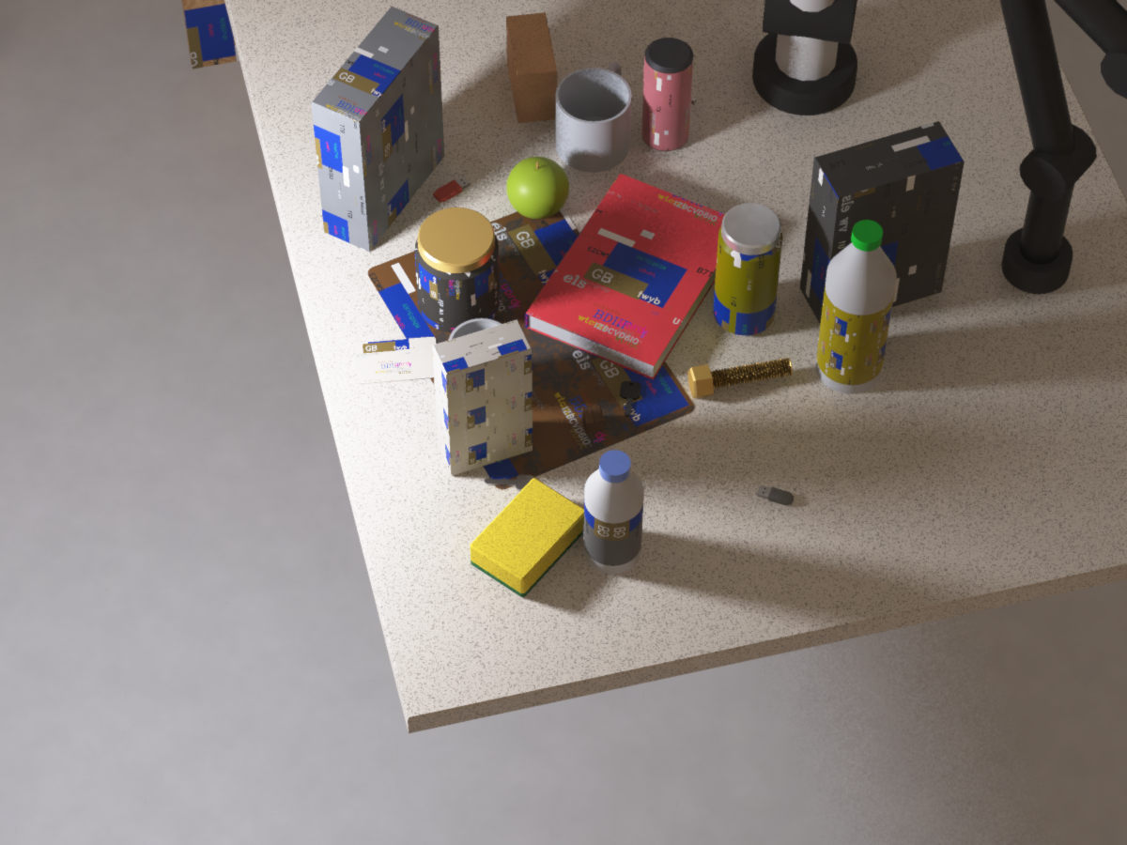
Input: In this image, is the box at pixel (891,197) over 600 cm away from the camera?
Output: No.
Input: In this picture, how far from the camera is pixel (706,247)?
Output: Roughly 307 cm.
Input: Say whether pixel (321,153) sits closer to the lens than pixel (258,165) does.
Output: Yes.
Input: How long would a straight line from the box at pixel (891,197) to pixel (258,165) be?
Output: Roughly 152 cm.
Input: From the camera, how far is pixel (400,188)?
Output: Roughly 310 cm.
Input: how far away is the bolt at pixel (734,376) from the camera in this shot
Output: Roughly 297 cm.
Input: how far pixel (321,153) from pixel (738,706)
Output: Roughly 103 cm.
